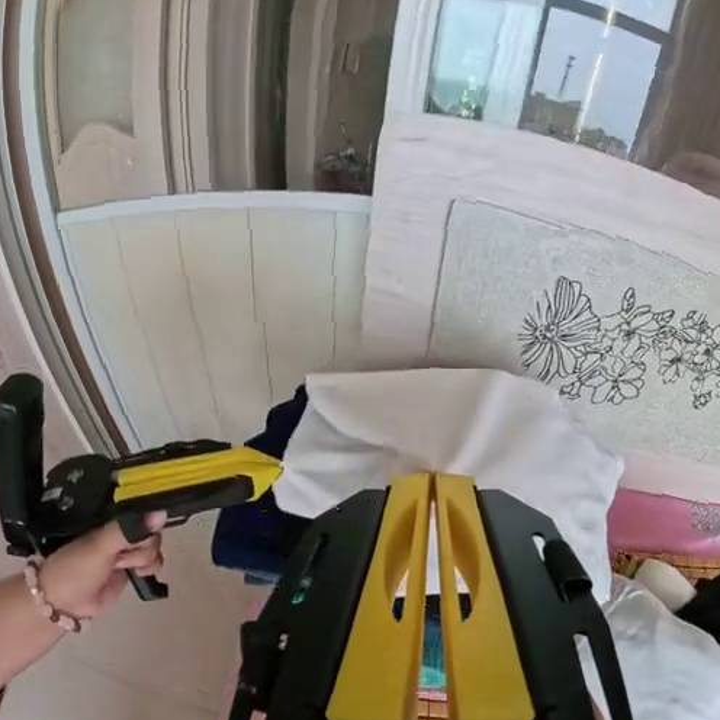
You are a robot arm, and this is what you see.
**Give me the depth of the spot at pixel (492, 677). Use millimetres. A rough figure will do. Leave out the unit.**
50

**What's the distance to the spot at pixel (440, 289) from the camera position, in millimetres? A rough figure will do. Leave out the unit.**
555

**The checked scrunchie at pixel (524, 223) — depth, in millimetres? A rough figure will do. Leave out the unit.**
no checked scrunchie in this image

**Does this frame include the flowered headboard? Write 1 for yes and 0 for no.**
1

